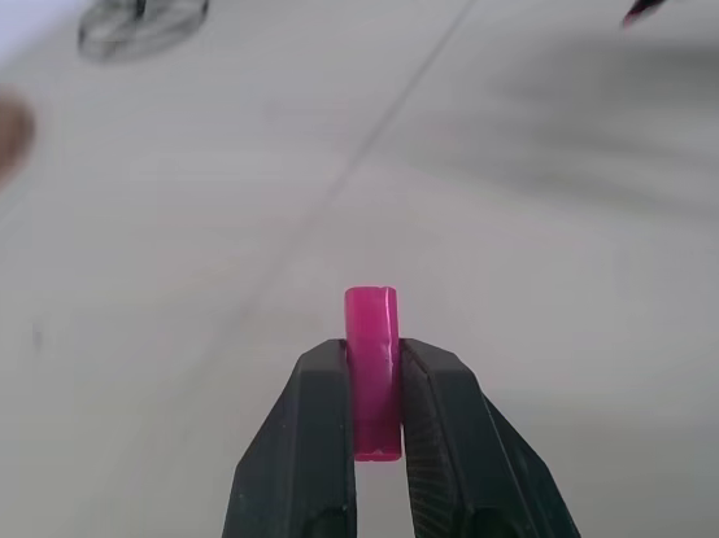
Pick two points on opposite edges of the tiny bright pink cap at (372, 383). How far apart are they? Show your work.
True span ≈ 3.1 cm
Opposite edges: (370, 286), (375, 460)
Apparent span = √((375 - 370)² + (460 - 286)²) = 174 px
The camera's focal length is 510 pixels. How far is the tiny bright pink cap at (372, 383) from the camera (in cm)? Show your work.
Depth = focal length · true span / apparent span = 510 · 3.1 / 174 = 9.1 cm
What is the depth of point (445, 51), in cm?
35.1
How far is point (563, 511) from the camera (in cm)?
6.1
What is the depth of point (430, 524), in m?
0.071
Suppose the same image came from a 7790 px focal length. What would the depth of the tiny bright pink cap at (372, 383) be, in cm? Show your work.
Depth = focal length · true span / apparent span = 7790 · 3.1 / 174 = 138.8 cm
